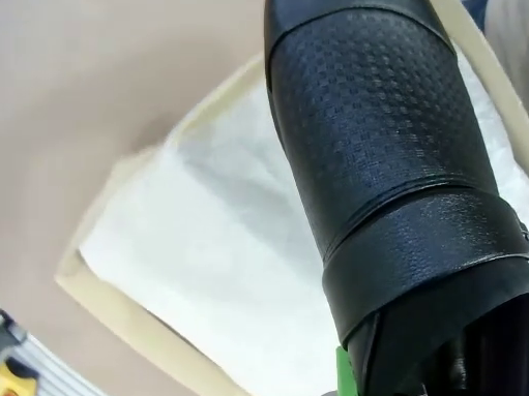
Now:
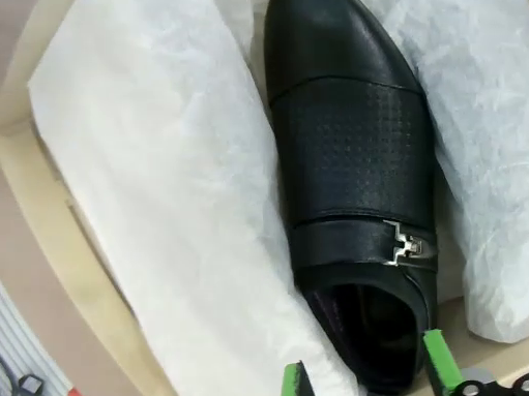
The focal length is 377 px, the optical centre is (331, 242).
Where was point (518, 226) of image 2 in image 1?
hidden
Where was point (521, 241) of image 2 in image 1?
hidden
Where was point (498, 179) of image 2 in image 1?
hidden
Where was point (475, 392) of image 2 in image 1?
on the gripper
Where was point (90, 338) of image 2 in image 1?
out of view
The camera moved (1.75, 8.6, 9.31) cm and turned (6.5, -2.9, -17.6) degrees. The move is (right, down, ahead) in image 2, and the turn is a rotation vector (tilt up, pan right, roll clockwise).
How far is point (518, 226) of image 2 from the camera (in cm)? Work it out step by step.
In image 1: hidden, so can't triangulate
Estimated depth ≈ 21.6 cm
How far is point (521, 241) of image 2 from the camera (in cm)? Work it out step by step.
In image 1: hidden, so can't triangulate
Estimated depth ≈ 21.7 cm
